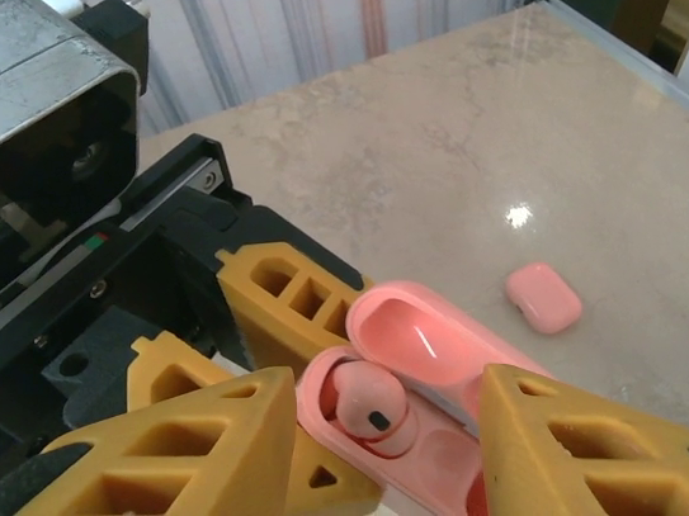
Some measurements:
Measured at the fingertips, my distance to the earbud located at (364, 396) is 0.02 m.
